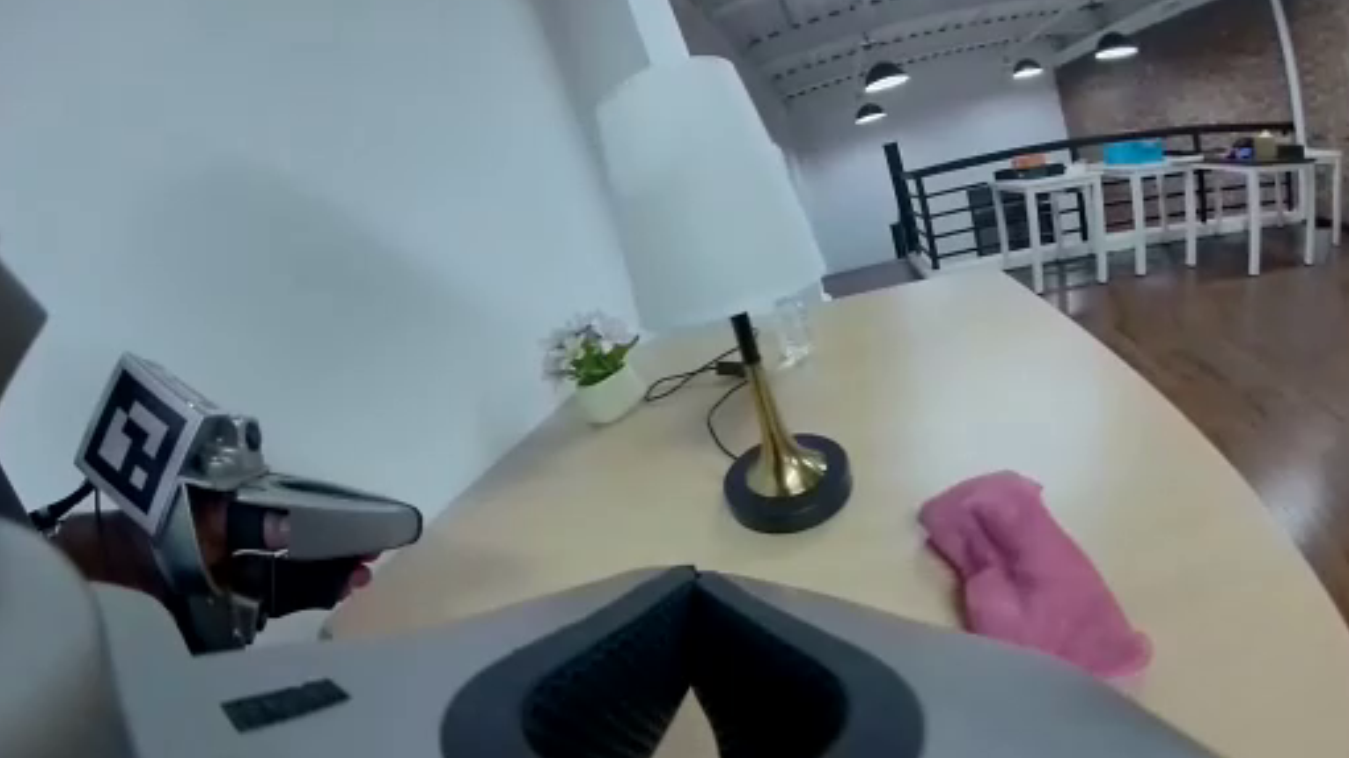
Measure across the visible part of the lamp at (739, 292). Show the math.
Actual span ~ 13.0 cm
Edge pixels: (649, 328), (822, 261)
Span in pixels = sqrt((822 - 649)**2 + (328 - 261)**2) = 186 px
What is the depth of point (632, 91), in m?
0.226
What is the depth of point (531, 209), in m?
0.930
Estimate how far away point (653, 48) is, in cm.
114.6
